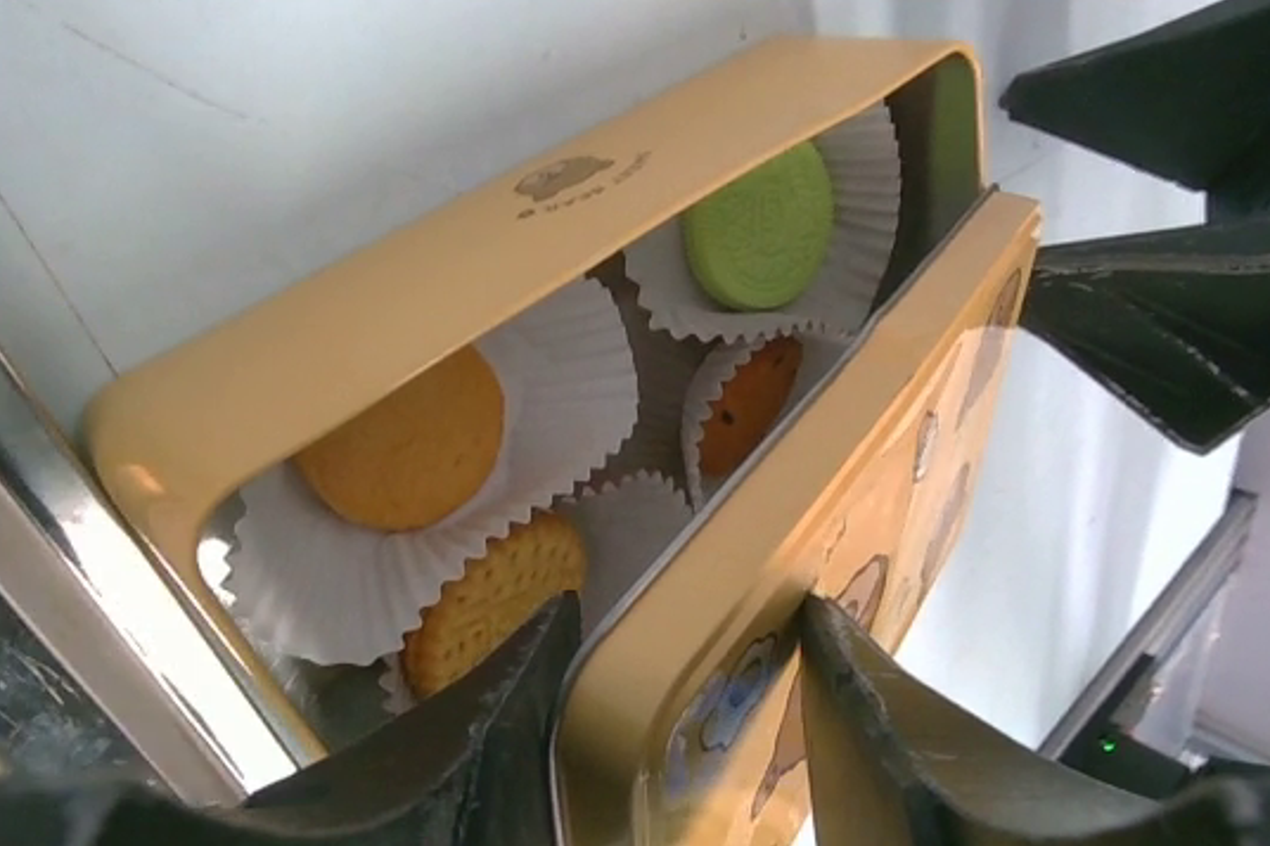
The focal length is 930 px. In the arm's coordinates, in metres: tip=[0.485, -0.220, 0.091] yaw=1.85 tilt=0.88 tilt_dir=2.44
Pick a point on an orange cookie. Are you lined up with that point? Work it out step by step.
Orange cookie: at (413, 458)
Spot straight below the gripper: (445, 476)
Offset right in the image ≈ -0.007 m
Offset up in the image ≈ 0.006 m
Image right, in the arm's axes = (cos(yaw), sin(yaw)) = (cos(1.85), sin(1.85)) = (-0.276, 0.961)
Image up, in the arm's axes = (-sin(yaw), cos(yaw)) = (-0.961, -0.276)
Move = offset right × image right + offset up × image up = -0.007 × (-0.276, 0.961) + 0.006 × (-0.961, -0.276) = (-0.004, -0.008) m
New position = tip + move = (0.485, -0.220) + (-0.004, -0.008) = (0.481, -0.228) m
Length of the move = √((-0.004)² + (-0.008)²) = 0.009 m
Lined up (within 0.02 m)? 0.009 < 0.02, so yes
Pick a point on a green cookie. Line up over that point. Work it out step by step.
Green cookie: at (754, 235)
Spot straight below the gripper: (445, 476)
Offset right in the image ≈ 0.089 m
Offset up in the image ≈ 0.040 m
Image right, in the arm's axes = (cos(yaw), sin(yaw)) = (cos(1.85), sin(1.85)) = (-0.276, 0.961)
Image up, in the arm's axes = (-sin(yaw), cos(yaw)) = (-0.961, -0.276)
Move = offset right × image right + offset up × image up = 0.089 × (-0.276, 0.961) + 0.040 × (-0.961, -0.276) = (-0.063, 0.074) m
New position = tip + move = (0.485, -0.220) + (-0.063, 0.074) = (0.422, -0.146) m
Length of the move = √((-0.063)² + 0.074²) = 0.097 m
Lined up to begin with (within 0.02 m)? 0.097 ≥ 0.02, so no
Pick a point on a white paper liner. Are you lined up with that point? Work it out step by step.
White paper liner: at (861, 150)
Spot straight below the gripper: (445, 476)
Offset right in the image ≈ 0.120 m
Offset up in the image ≈ 0.058 m
Image right, in the arm's axes = (cos(yaw), sin(yaw)) = (cos(1.85), sin(1.85)) = (-0.276, 0.961)
Image up, in the arm's axes = (-sin(yaw), cos(yaw)) = (-0.961, -0.276)
Move = offset right × image right + offset up × image up = 0.120 × (-0.276, 0.961) + 0.058 × (-0.961, -0.276) = (-0.089, 0.099) m
New position = tip + move = (0.485, -0.220) + (-0.089, 0.099) = (0.396, -0.121) m
Length of the move = √((-0.089)² + 0.099²) = 0.133 m
Lined up (within 0.02 m)? 0.133 ≥ 0.02, so no
